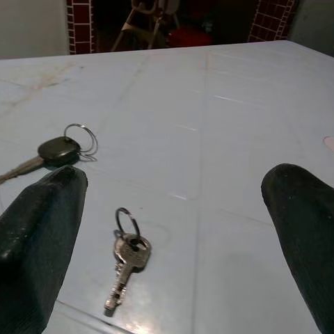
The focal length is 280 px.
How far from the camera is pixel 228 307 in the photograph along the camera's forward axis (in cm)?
16.6

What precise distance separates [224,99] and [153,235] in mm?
266

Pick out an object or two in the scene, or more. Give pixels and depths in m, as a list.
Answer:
- small silver key [125,257]: 0.179 m

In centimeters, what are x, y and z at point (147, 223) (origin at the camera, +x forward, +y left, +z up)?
(20.6, 1.5, -4.1)

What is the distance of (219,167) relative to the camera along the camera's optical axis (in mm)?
272

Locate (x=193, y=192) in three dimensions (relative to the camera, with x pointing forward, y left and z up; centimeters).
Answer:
(23.9, -2.2, -2.1)

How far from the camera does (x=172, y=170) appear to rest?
25.8cm

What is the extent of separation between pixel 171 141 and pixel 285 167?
20.4 cm

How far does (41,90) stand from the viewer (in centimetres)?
35.4

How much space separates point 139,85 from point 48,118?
0.151 metres

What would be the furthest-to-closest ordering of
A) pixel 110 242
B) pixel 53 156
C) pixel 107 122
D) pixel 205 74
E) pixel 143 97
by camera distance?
pixel 205 74 > pixel 143 97 > pixel 107 122 > pixel 53 156 > pixel 110 242

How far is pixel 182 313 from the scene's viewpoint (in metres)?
0.160

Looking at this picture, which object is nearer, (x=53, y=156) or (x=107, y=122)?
(x=53, y=156)

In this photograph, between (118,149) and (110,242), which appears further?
(118,149)

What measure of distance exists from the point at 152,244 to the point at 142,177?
70 mm

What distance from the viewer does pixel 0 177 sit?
0.219 m

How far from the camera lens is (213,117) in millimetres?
355

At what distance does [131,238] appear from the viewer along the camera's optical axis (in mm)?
189
